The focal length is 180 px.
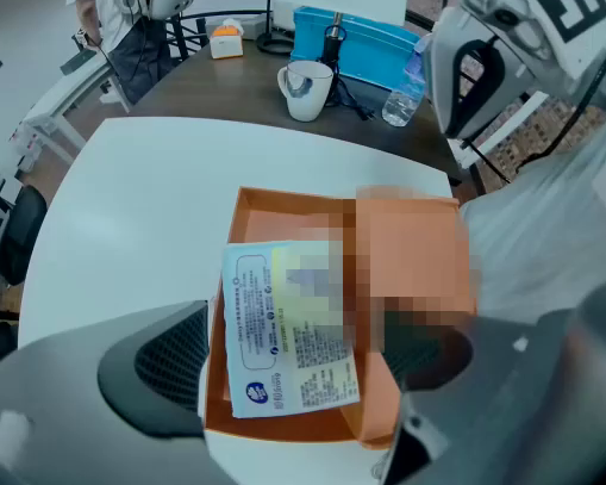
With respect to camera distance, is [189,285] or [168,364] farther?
[189,285]

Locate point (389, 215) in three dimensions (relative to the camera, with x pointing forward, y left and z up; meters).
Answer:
(0.156, -0.080, 0.024)

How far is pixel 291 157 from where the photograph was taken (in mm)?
230

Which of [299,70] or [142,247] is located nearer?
[142,247]

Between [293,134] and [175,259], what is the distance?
240 millimetres

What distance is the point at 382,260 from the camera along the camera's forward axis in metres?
0.142

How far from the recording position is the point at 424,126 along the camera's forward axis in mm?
353

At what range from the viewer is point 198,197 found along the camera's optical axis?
7.49 inches

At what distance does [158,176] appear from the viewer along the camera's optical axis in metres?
0.191

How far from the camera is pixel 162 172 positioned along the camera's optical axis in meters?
0.194

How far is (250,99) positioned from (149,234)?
30.8 cm

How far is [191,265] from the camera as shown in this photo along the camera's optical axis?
168mm

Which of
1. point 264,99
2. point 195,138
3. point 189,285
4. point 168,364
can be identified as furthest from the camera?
point 264,99

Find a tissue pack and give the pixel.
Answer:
(292,327)

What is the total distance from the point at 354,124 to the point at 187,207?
32.7 centimetres

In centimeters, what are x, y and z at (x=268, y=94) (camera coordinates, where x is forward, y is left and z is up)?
(29.3, 6.7, 30.3)

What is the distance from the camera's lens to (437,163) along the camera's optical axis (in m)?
0.312

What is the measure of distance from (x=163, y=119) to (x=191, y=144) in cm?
10.9
